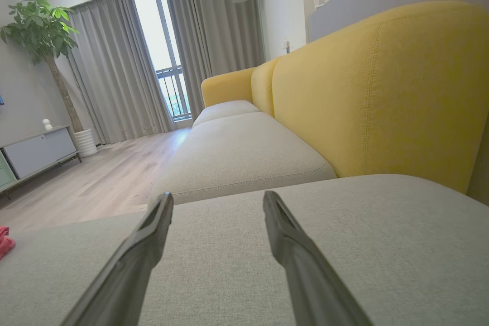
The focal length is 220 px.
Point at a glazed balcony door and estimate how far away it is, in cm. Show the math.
Pixel: (169, 86)
Edges: (151, 62), (179, 56)
Apparent size = √((179 − 151)² + (62 − 56)²) = 29 px
True size ≈ 46.0 cm
Depth = focal length × true size / apparent size = 220 × 46.0 / 29 = 349.0 cm
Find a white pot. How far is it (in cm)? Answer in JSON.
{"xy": [86, 141], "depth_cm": 309.5}
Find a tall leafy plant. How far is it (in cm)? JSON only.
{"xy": [40, 31], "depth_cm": 257.2}
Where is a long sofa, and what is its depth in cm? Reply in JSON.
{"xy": [242, 149], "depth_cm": 76.5}
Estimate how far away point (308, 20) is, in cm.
147.8
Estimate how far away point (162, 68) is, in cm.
355.9
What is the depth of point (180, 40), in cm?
324.3
